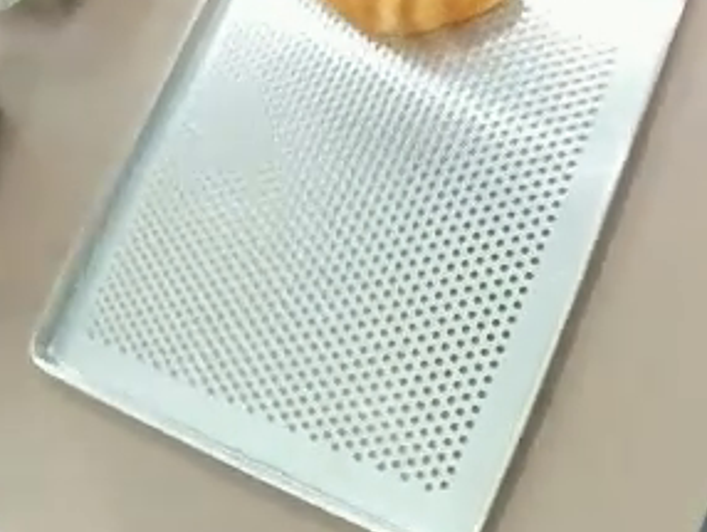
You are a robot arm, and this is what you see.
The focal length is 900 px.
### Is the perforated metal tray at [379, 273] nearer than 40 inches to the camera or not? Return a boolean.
True

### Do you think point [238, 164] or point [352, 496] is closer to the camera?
Point [352, 496]

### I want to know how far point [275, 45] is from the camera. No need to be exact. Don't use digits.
Twenty-two inches

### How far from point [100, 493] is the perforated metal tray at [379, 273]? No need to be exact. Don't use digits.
Eight inches

